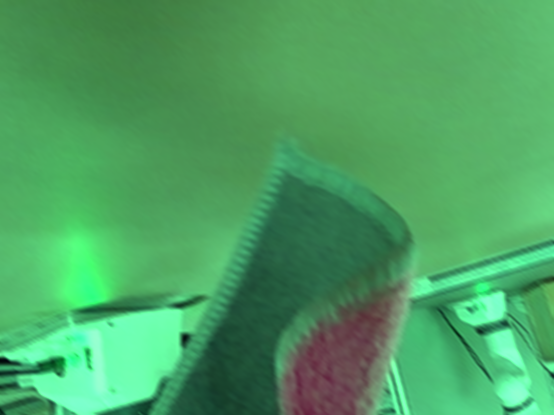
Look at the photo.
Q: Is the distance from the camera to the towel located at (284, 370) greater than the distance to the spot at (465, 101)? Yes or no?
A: No.
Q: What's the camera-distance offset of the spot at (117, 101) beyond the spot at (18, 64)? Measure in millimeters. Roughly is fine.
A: 50 mm.
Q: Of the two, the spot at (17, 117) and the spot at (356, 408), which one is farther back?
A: The spot at (17, 117).
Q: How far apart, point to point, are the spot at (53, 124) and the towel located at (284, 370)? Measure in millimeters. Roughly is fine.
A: 237 mm.
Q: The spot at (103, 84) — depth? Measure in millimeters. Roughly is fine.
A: 310 mm.
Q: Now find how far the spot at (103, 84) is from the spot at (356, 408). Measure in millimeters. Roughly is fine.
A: 217 mm.
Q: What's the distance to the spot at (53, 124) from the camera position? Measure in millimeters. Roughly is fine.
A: 340 mm.
